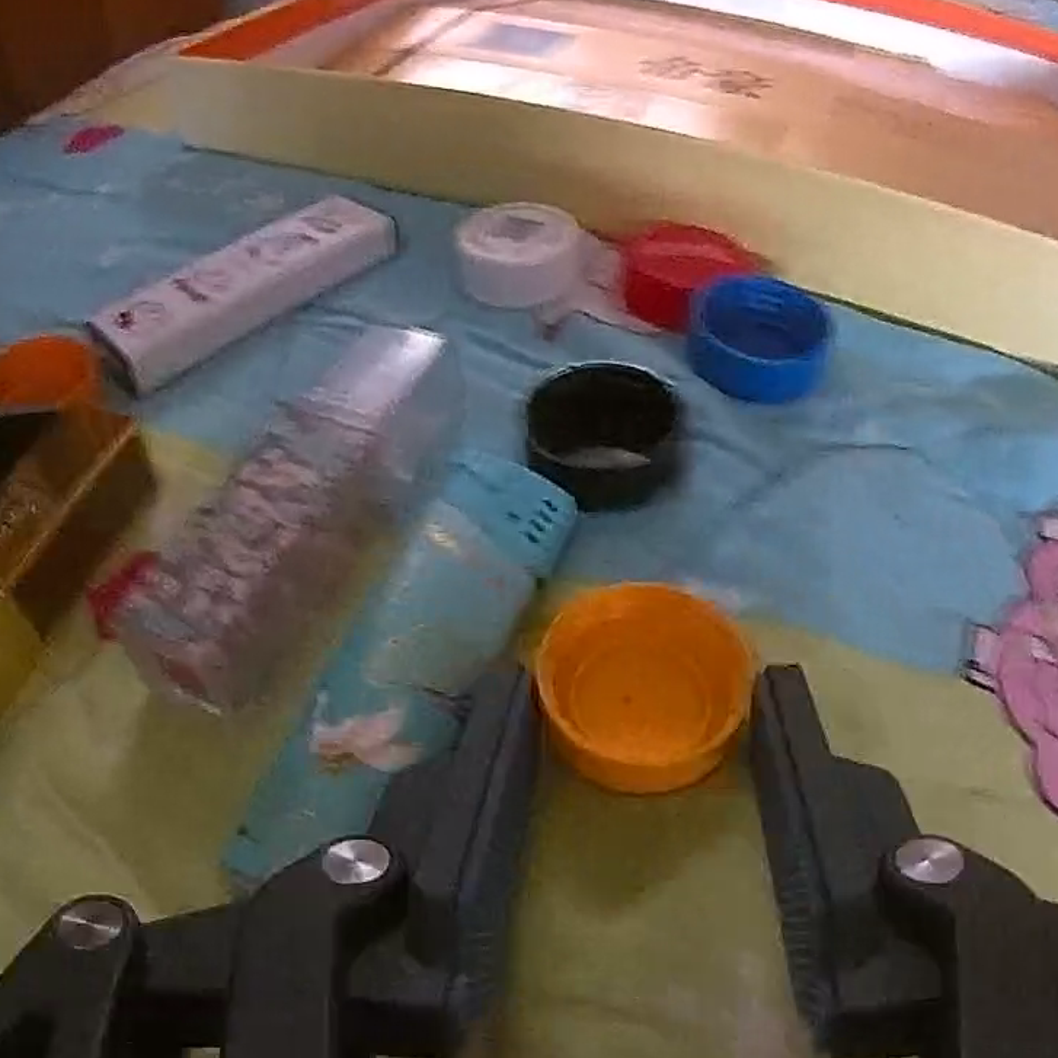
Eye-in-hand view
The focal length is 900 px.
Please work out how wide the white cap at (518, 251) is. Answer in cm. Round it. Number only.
3
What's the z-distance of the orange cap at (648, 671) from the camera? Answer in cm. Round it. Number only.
13
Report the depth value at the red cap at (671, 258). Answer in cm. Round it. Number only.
20
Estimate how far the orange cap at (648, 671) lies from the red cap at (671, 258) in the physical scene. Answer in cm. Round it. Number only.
11
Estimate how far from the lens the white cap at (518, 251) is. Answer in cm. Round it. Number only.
20
